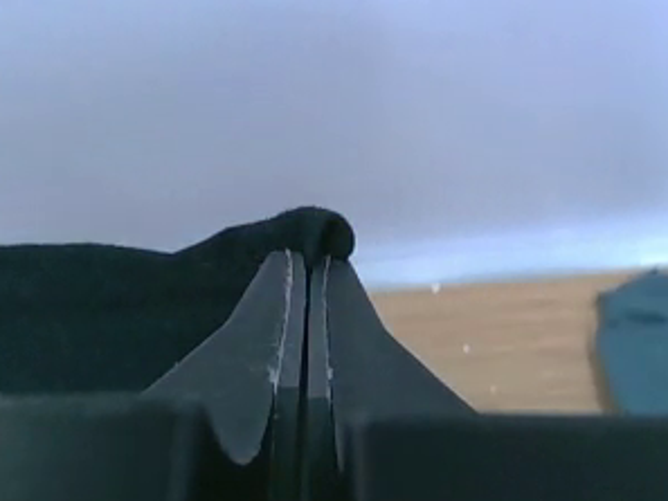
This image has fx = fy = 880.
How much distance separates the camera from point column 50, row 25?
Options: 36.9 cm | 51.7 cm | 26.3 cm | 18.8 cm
51.7 cm
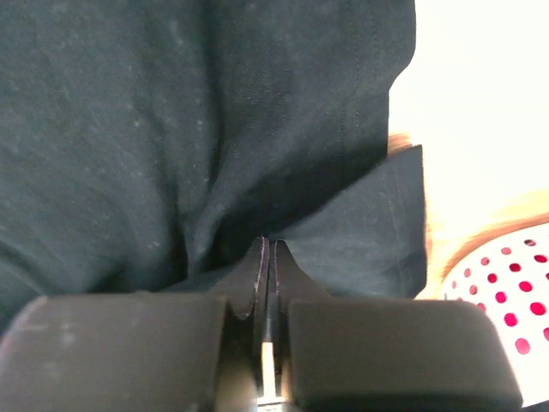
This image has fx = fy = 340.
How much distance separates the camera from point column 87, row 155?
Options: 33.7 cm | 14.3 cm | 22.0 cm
14.3 cm
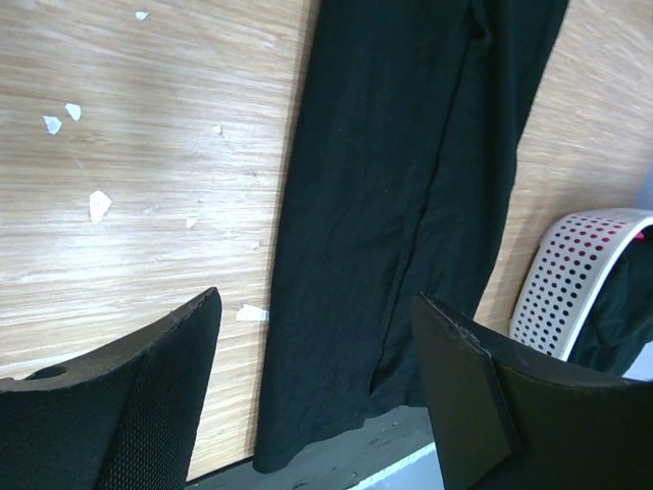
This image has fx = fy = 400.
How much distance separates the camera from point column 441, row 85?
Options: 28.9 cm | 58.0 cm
28.9 cm
